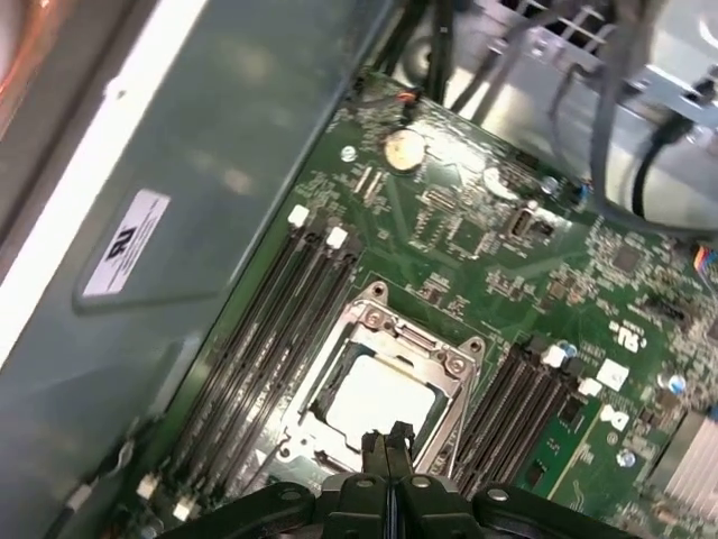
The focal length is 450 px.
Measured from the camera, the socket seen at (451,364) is 0.22 metres away.
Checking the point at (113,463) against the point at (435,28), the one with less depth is the point at (113,463).
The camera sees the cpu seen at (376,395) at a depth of 0.22 metres.
